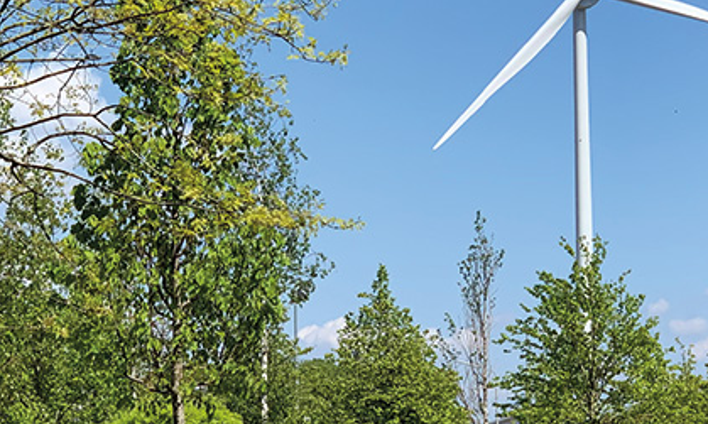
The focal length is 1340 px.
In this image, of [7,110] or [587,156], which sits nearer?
[7,110]

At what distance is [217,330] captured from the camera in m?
13.0

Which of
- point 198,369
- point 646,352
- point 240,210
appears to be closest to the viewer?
point 240,210

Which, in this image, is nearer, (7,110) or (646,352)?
(7,110)

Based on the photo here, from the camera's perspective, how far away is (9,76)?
906cm

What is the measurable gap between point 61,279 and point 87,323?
1956 millimetres

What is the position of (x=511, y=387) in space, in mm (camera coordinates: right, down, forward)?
(4202, 4709, 35868)

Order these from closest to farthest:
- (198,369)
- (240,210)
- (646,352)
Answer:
1. (240,210)
2. (198,369)
3. (646,352)

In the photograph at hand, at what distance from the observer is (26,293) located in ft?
49.7

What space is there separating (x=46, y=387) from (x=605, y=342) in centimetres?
1428

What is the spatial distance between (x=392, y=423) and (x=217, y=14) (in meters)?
27.5

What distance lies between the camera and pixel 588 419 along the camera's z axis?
3452 cm

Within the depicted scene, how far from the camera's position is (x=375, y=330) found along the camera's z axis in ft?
120

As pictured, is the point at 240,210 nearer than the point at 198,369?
Yes

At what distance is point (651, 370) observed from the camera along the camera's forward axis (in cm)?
3448

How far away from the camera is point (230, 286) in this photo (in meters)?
12.9

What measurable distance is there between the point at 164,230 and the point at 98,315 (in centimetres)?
281

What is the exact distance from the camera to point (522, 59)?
42187 millimetres

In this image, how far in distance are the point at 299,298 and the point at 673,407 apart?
1023 cm

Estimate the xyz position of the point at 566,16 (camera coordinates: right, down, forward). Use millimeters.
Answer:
(6845, -6303, 43334)

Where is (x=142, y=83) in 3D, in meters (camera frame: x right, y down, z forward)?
(-2.00, -1.21, 12.65)

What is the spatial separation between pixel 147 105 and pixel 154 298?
1.85 meters

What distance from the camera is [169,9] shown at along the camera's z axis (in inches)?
338
